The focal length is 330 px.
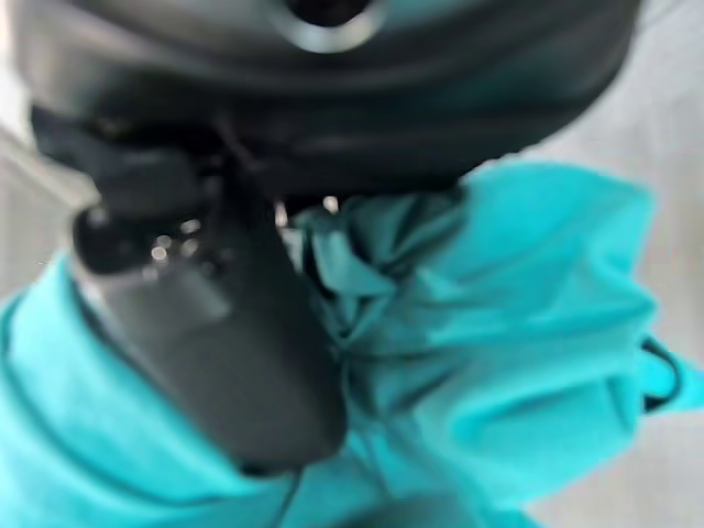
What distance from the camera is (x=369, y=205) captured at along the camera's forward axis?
0.125 m

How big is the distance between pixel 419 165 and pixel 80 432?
0.386ft

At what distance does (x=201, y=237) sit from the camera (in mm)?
64

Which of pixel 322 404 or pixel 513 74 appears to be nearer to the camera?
pixel 513 74

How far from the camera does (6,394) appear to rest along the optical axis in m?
0.085

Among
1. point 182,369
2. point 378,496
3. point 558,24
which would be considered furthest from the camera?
point 378,496

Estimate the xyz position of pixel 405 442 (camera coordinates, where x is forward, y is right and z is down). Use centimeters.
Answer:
(14.1, 2.3, 7.1)

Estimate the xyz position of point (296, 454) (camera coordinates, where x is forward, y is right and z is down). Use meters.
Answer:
(0.106, -0.017, 0.057)

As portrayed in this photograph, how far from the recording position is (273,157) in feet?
0.247

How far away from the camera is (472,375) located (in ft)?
0.425

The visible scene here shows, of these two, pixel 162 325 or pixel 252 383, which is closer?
pixel 162 325

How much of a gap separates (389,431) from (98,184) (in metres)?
0.130

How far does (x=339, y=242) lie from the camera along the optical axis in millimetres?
117

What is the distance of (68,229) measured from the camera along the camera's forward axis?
6.6cm

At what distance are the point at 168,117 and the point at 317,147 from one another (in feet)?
0.093

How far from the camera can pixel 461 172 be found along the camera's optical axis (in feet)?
0.326

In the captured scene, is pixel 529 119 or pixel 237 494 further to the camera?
pixel 237 494

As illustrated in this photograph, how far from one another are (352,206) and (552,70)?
7.0 cm

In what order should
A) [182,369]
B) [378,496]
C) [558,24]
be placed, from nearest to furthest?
[558,24] → [182,369] → [378,496]

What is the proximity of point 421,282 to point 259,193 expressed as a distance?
76 millimetres

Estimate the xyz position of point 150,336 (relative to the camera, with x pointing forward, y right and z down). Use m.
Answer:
(0.070, -0.042, 0.013)

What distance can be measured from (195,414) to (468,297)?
0.102 meters

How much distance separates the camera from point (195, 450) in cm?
9.9
